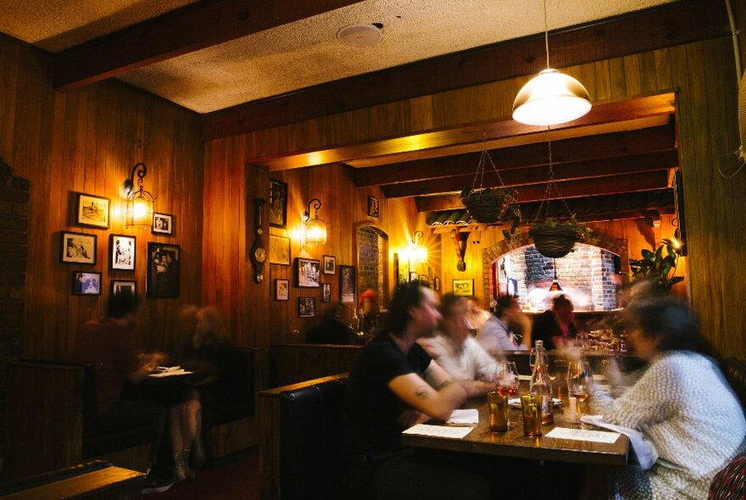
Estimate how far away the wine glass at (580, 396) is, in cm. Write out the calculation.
Opposite edges: (581, 359), (579, 424)
Physical span ≈ 31.8 cm
Span in the image = √((581 − 579)² + (424 − 359)²) = 65 px
Focal length ≈ 550 px
Distance = focal length × physical span / span in the image = 550 × 31.8 / 65 = 269.1 cm
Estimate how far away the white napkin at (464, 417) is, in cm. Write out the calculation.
Opposite edges: (446, 421), (479, 421)
Physical span ≈ 15.0 cm
Span in the image = 479 − 446 = 33 px
Distance = focal length × physical span / span in the image = 550 × 15.0 / 33 = 250.0 cm
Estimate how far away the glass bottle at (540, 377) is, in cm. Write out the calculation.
Opposite edges: (536, 340), (545, 424)
Physical span ≈ 38.8 cm
Span in the image = √((545 − 536)² + (424 − 340)²) = 84 px
Distance = focal length × physical span / span in the image = 550 × 38.8 / 84 = 254.0 cm
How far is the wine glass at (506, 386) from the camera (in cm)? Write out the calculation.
Opposite edges: (511, 361), (508, 406)
Physical span ≈ 20.9 cm
Span in the image = √((511 − 508)² + (406 − 361)²) = 45 px
Distance = focal length × physical span / span in the image = 550 × 20.9 / 45 = 255.4 cm
